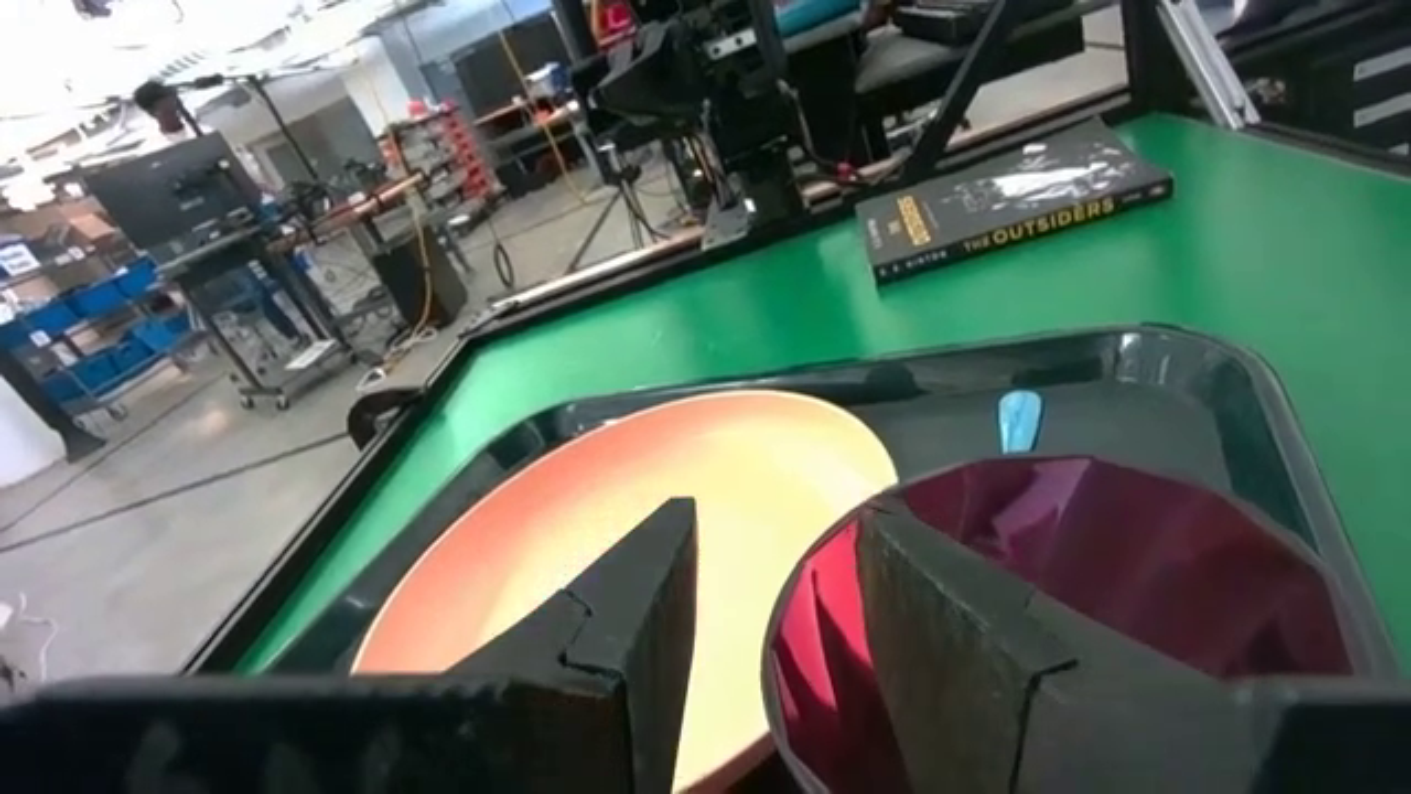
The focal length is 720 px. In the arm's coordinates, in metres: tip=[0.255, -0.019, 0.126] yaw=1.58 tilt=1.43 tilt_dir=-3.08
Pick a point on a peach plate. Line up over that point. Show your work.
Peach plate: pixel (777, 459)
Going straight down, the gripper lands: below the picture
Gap right in the picture ~ -0.024 m
Gap up in the picture ~ 0.223 m
Picture right, in the arm's axes = (cos(yaw), sin(yaw)) = (cos(1.58), sin(1.58)) = (-0.009, 1.000)
Picture up, in the arm's axes = (-sin(yaw), cos(yaw)) = (-1.000, -0.009)
Move = gap right * picture right + gap up * picture up = -0.024 * (-0.009, 1.000) + 0.223 * (-1.000, -0.009) = (-0.223, -0.026) m
New position = tip + move = (0.255, -0.019) + (-0.223, -0.026) = (0.032, -0.045) m
Length of the move = sqrt((-0.223)**2 + (-0.026)**2) = 0.225 m
Lined up before the move (within 0.02 m)? 0.225 >= 0.02, so no
